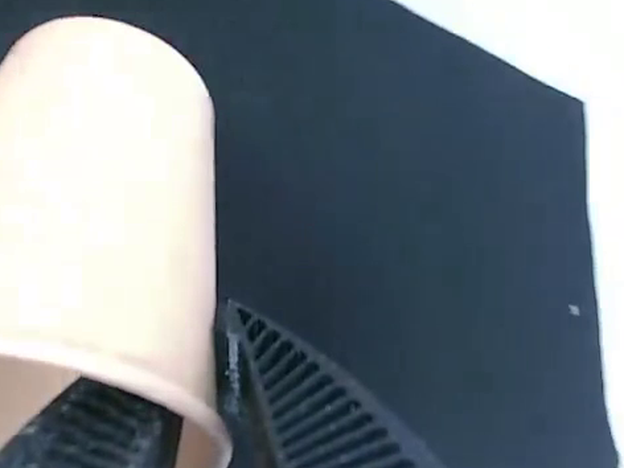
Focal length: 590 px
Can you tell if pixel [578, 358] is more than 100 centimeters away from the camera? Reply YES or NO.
NO.

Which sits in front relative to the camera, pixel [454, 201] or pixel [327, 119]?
Pixel [327, 119] is closest.

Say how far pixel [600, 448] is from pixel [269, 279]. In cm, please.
Around 30.1 centimeters.

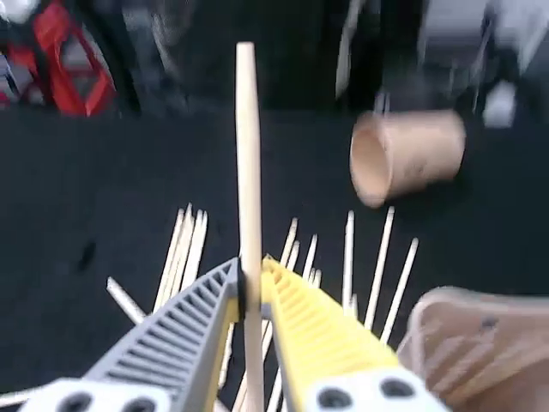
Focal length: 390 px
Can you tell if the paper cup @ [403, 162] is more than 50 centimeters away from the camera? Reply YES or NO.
NO.

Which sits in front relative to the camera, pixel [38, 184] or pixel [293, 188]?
Pixel [293, 188] is closest.

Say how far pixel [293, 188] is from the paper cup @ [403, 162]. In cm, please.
Around 13.3 centimeters.

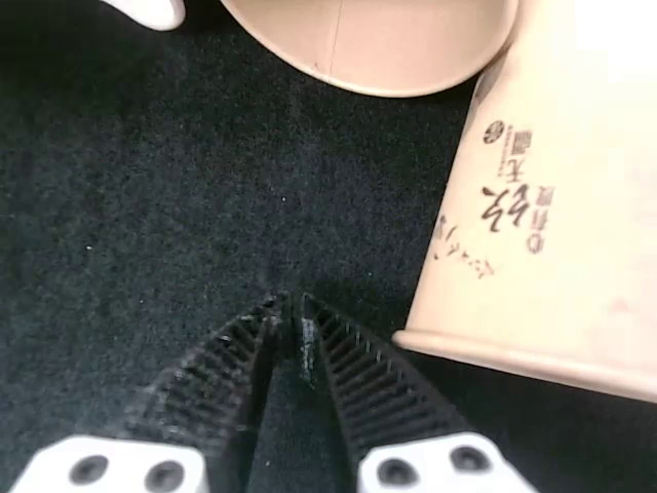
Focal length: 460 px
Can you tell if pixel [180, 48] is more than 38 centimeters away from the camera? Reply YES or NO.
NO.

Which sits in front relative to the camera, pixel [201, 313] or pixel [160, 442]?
Pixel [160, 442] is closest.

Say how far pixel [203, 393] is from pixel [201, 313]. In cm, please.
Around 6.9 centimeters.

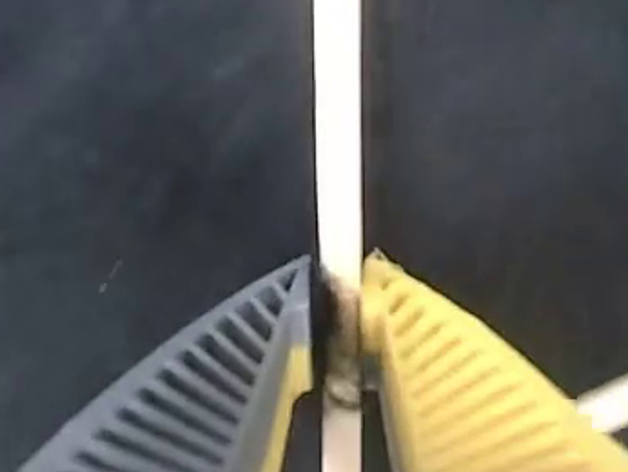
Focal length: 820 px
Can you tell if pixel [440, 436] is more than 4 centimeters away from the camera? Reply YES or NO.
YES.

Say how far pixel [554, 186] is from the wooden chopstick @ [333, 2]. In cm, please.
Around 4.2 centimeters.

